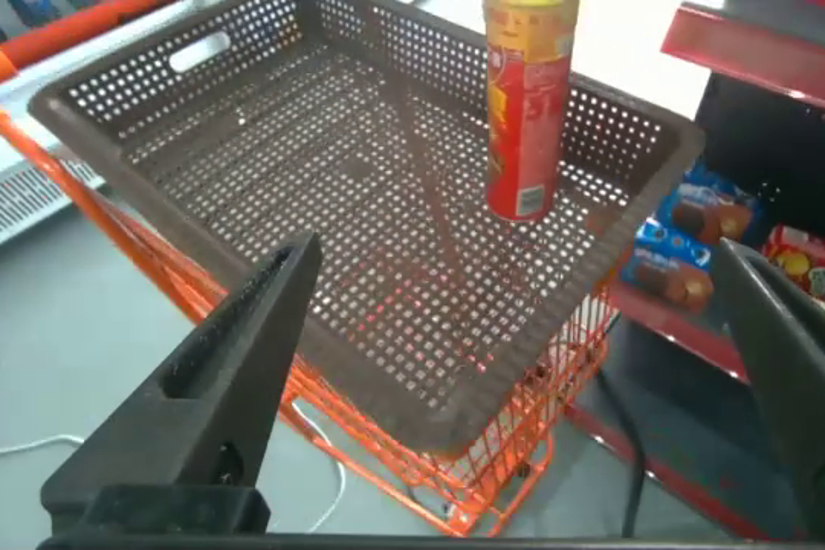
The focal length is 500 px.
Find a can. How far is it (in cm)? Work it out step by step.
Position in the image: (524, 106)
Opposite edges: (488, 110), (562, 110)
Size in the image = 562 - 488 = 74 px
Real size ≈ 5.5 cm
Distance = focal length * real size / size in the image = 500 * 5.5 / 74 = 37.2 cm
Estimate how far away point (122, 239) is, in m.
0.488
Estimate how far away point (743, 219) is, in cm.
73.3
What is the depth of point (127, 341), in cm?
132.2
